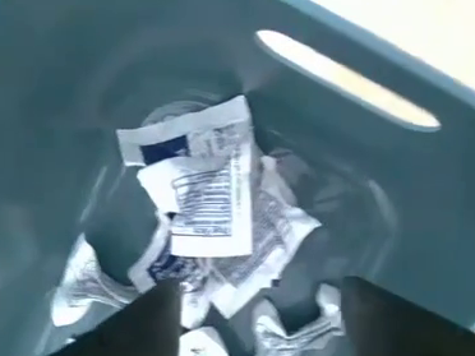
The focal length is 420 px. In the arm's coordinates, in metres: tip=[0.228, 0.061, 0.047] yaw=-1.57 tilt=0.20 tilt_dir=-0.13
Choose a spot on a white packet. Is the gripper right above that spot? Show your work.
White packet: pixel (285, 225)
Where the gripper would land: (248, 258)
Error right in the image ≈ 0.014 m
Error up in the image ≈ 0.011 m
Image right, in the arm's axes = (cos(yaw), sin(yaw)) = (cos(-1.57), sin(-1.57)) = (0.001, -1.000)
Image up, in the arm's axes = (-sin(yaw), cos(yaw)) = (1.000, 0.001)
Move = error right × image right + error up × image up = 0.014 × (0.001, -1.000) + 0.011 × (1.000, 0.001) = (0.011, -0.014) m
Target = tip + move = (0.228, 0.061) + (0.011, -0.014) = (0.239, 0.047) m
Length of the move = √(0.011² + (-0.014)²) = 0.018 m
Lined up (within 0.02 m)? 0.018 < 0.02, so yes
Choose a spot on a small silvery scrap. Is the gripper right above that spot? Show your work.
Small silvery scrap: pixel (282, 347)
Where the gripper would land: (248, 258)
Error right in the image ≈ 0.014 m
Error up in the image ≈ -0.038 m
Image right, in the arm's axes = (cos(yaw), sin(yaw)) = (cos(-1.57), sin(-1.57)) = (0.001, -1.000)
Image up, in the arm's axes = (-sin(yaw), cos(yaw)) = (1.000, 0.001)
Move = error right × image right + error up × image up = 0.014 × (0.001, -1.000) + (-0.038) × (1.000, 0.001) = (-0.038, -0.014) m
Target = tip + move = (0.228, 0.061) + (-0.038, -0.014) = (0.190, 0.047) m
Length of the move = √((-0.038)² + (-0.014)²) = 0.040 m
Lined up (within 0.02 m)? 0.040 ≥ 0.02, so no
